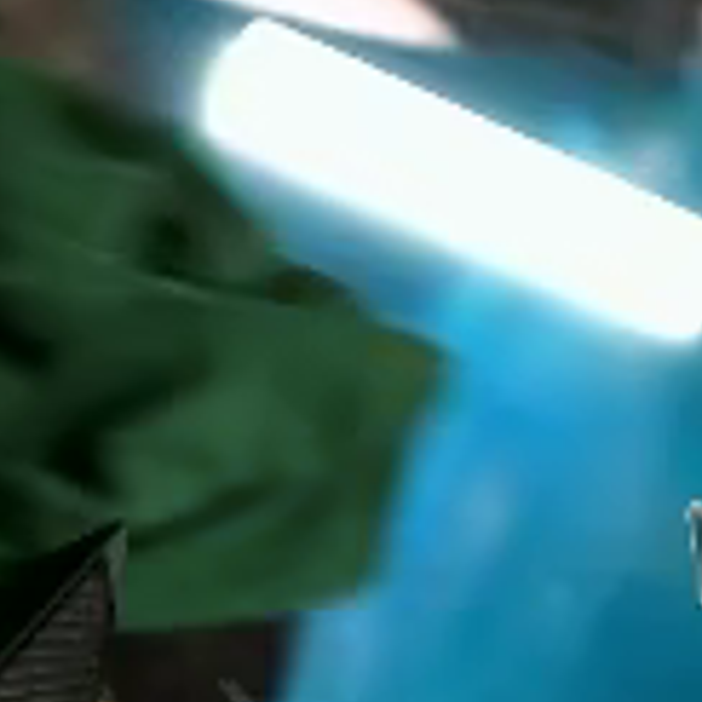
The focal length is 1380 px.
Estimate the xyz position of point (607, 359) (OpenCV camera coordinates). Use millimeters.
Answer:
(75, 3, 401)

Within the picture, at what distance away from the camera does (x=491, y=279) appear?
384 millimetres

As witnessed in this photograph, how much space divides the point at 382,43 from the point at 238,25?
0.039m

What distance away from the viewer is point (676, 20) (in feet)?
1.293

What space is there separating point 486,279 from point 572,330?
3.2cm

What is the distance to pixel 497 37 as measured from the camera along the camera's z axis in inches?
14.77

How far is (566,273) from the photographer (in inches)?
15.45

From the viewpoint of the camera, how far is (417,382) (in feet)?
1.244

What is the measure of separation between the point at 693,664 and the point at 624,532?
0.169 feet

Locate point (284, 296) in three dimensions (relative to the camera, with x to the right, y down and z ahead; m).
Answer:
(-0.017, -0.014, 0.361)

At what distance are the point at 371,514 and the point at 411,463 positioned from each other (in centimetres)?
1.8

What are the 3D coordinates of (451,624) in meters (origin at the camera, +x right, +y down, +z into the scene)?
(0.029, 0.078, 0.393)

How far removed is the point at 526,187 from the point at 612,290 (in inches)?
1.64

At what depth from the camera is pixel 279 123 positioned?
0.357 m

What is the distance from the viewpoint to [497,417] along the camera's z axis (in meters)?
0.391

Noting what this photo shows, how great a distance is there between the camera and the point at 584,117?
15.26 inches

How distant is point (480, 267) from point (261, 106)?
0.076m

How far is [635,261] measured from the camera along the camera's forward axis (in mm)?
400
